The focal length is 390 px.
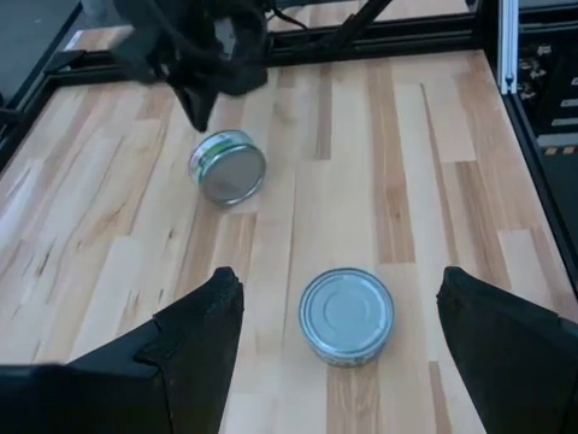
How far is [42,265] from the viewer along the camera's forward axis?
18.85 inches

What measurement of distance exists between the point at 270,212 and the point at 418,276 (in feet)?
0.61

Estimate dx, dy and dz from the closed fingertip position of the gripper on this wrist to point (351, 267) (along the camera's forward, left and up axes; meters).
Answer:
(0.305, -0.052, -0.033)

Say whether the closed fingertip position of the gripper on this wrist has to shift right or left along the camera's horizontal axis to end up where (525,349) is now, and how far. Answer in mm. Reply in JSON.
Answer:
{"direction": "right", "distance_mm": 28}

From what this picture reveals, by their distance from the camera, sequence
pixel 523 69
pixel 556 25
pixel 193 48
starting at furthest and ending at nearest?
1. pixel 523 69
2. pixel 556 25
3. pixel 193 48

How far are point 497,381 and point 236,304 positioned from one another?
0.196 ft

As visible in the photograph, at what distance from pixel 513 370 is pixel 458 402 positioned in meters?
0.30

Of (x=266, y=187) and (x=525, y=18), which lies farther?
(x=525, y=18)

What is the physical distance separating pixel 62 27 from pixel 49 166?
9.734 ft

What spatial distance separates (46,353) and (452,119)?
55.6 centimetres

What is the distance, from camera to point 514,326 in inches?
2.75

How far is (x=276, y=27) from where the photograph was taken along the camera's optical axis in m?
0.71

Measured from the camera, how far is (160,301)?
1.394ft

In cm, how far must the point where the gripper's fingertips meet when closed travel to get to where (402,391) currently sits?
27.5

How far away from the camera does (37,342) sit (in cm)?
41.8

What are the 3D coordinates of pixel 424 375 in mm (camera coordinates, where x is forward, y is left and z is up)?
(339, -120, -141)

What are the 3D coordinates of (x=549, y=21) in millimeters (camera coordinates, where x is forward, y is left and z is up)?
(586, -405, 304)

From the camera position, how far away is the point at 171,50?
377 mm

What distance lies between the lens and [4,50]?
281.8cm

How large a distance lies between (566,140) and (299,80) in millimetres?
1488

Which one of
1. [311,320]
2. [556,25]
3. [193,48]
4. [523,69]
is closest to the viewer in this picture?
[311,320]

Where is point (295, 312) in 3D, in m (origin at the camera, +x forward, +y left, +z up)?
(0.394, -0.007, -0.097)

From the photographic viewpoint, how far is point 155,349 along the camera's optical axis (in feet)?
0.21

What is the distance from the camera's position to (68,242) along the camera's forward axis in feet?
1.62

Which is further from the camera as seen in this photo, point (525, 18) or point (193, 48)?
point (525, 18)

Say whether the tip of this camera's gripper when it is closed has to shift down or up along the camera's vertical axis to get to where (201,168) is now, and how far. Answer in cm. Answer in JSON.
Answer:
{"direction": "up", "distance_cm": 7.5}

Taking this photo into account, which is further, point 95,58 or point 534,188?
point 95,58
